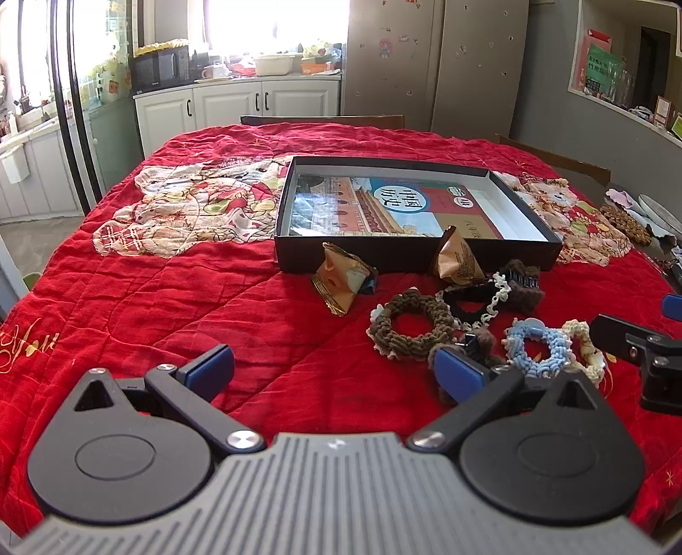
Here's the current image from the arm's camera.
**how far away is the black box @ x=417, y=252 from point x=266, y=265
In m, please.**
I'd say 0.146 meters.

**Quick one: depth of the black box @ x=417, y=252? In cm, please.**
Close to 29.3 centimeters.

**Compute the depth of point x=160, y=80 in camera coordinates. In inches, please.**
59.3 inches or so.

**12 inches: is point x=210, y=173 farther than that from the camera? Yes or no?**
Yes.

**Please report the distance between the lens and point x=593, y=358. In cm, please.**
Point x=593, y=358 sits about 21.1 centimeters away.

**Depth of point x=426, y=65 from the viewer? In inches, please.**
It's 48.2 inches away.

